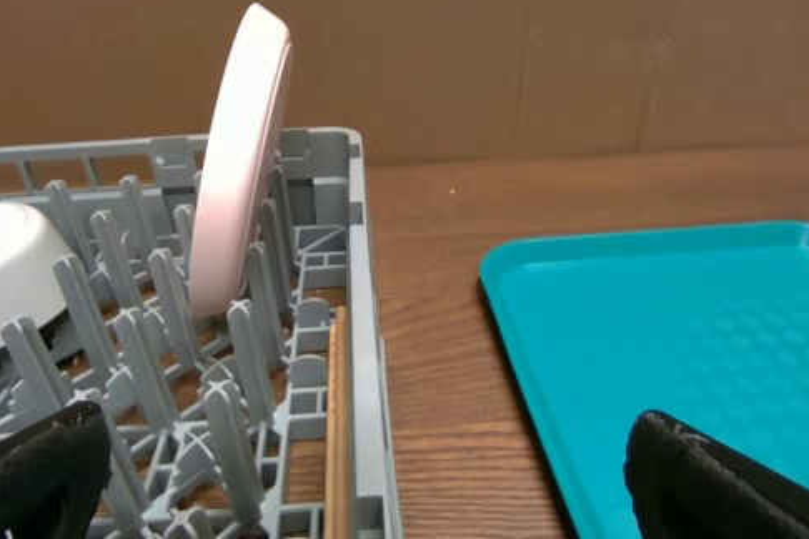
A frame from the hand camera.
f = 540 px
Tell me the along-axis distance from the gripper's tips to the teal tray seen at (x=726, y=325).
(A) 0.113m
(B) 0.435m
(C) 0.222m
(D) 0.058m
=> (C)
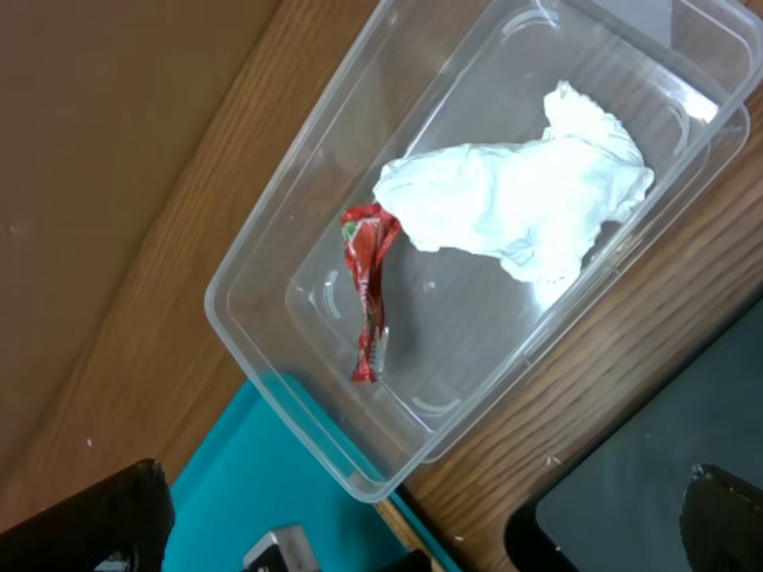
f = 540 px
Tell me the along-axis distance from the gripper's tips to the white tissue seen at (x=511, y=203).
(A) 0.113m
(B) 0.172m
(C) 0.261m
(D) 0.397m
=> (C)
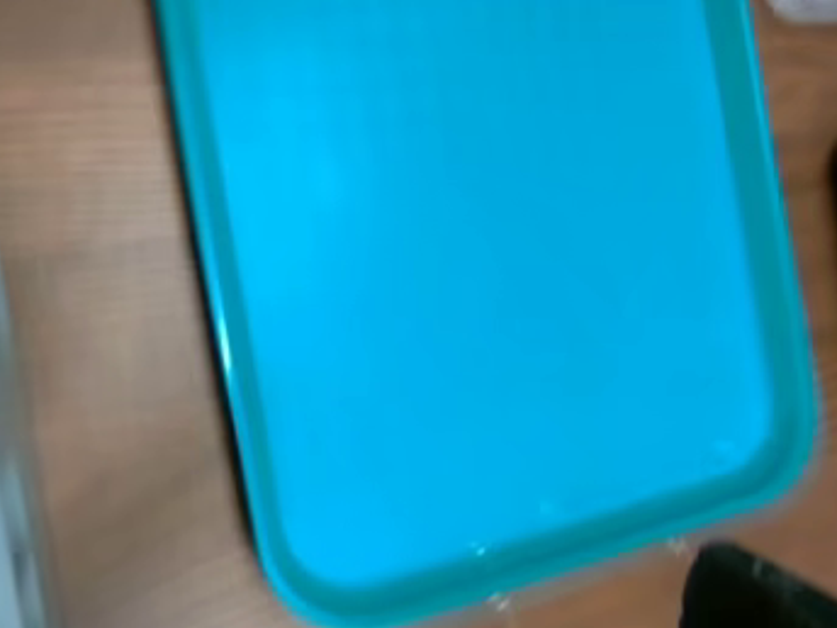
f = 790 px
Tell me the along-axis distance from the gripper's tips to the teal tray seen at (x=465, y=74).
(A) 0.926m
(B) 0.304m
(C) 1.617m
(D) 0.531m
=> (B)
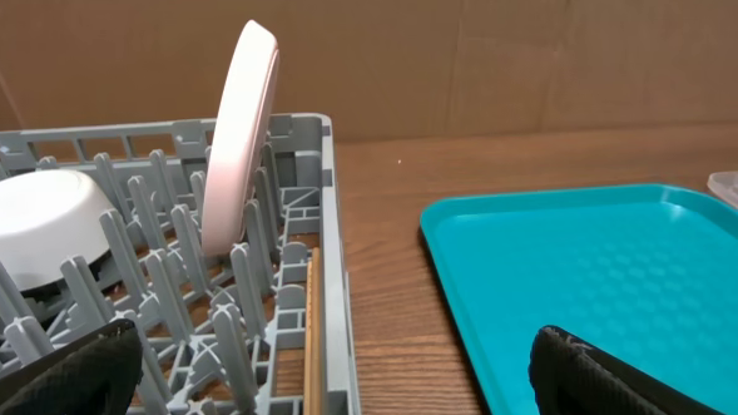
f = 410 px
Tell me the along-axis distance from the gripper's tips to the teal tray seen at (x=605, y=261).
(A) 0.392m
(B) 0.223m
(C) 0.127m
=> (B)
